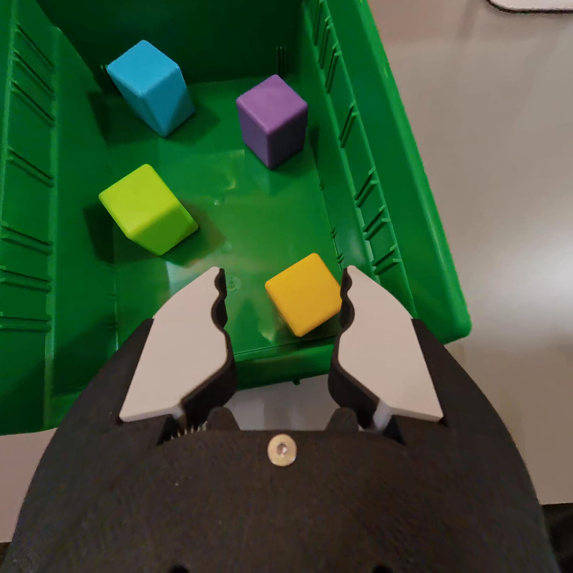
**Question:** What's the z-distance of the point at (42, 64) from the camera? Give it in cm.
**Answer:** 17 cm

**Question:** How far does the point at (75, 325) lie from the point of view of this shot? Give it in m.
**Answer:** 0.15 m

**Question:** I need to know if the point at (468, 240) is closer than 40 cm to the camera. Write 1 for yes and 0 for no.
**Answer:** 1

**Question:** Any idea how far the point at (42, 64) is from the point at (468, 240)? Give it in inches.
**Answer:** 14 in

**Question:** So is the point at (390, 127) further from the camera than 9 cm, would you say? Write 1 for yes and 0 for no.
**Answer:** 1

